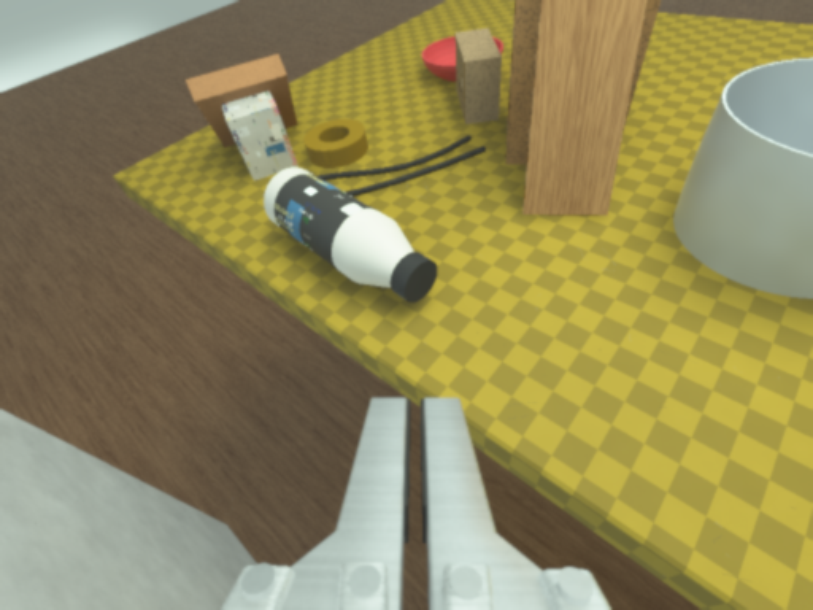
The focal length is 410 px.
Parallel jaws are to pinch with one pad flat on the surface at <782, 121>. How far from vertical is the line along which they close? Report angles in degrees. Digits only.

89

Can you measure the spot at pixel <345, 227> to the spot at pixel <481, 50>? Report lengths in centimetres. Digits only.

26.2

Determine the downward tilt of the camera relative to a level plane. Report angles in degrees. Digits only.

49

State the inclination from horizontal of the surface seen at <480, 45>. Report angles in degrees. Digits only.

0

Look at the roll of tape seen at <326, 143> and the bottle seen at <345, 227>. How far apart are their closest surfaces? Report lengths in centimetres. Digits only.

6.4

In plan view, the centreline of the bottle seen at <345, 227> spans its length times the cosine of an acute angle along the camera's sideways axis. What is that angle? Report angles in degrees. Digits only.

46

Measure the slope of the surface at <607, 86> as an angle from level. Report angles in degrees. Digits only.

68

